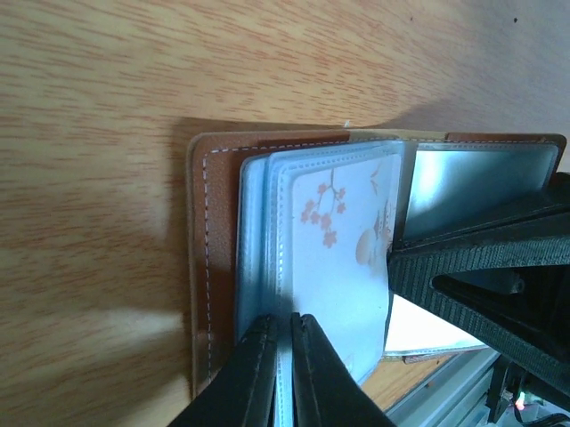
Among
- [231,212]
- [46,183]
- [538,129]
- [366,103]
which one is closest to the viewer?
[46,183]

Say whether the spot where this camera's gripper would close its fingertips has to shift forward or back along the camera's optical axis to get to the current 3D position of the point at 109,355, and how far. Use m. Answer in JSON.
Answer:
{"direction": "back", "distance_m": 0.019}

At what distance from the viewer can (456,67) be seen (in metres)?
0.15

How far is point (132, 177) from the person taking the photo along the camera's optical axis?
0.07m

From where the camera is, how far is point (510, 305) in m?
0.13

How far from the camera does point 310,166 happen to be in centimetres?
8.8

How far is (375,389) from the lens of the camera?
0.560 ft

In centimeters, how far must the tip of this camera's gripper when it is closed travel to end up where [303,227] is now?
3.0

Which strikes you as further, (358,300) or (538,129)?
(538,129)

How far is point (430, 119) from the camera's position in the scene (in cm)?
14.8

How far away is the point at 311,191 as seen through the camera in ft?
0.30

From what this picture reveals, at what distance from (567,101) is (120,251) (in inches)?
14.91

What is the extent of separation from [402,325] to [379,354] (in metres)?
0.01

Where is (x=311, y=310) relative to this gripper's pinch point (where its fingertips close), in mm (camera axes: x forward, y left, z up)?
(6, -8, 5)

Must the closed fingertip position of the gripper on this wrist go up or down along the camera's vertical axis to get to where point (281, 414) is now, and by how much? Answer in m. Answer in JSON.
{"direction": "down", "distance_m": 0.029}

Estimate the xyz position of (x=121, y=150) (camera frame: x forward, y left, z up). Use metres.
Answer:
(0.069, 0.032, 0.012)

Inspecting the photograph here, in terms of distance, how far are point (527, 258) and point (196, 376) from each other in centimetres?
10.3

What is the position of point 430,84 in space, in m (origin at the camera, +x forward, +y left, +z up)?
(0.143, -0.061, 0.052)

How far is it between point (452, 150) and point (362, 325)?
7.1cm

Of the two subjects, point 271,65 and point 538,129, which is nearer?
point 271,65

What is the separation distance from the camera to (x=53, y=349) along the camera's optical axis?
2.70 inches

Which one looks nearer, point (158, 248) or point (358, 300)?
point (158, 248)

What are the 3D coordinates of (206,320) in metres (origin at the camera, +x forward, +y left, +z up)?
(0.088, 0.019, -0.028)

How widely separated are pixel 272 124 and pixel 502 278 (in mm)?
109

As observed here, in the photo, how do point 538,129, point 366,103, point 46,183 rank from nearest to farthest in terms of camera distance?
point 46,183, point 366,103, point 538,129

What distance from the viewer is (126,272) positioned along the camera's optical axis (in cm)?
7.5

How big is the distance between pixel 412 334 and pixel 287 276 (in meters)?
0.09
